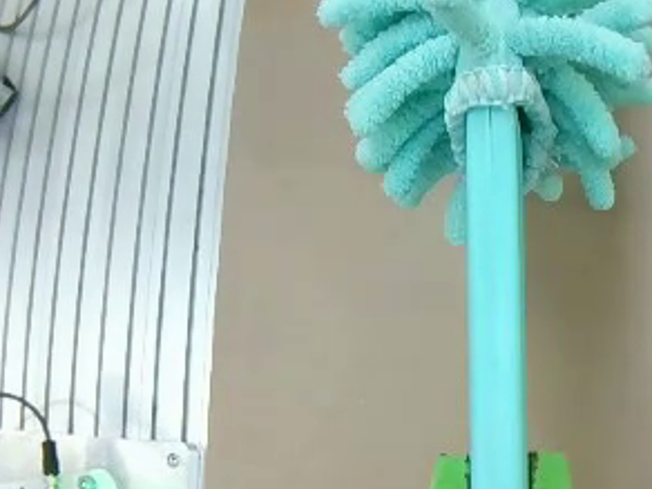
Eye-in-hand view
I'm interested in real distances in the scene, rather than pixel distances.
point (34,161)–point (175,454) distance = 0.33 m
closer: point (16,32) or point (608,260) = Point (608,260)
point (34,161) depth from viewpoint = 0.77 m
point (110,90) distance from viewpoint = 0.75 m
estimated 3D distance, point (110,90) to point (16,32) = 0.18 m
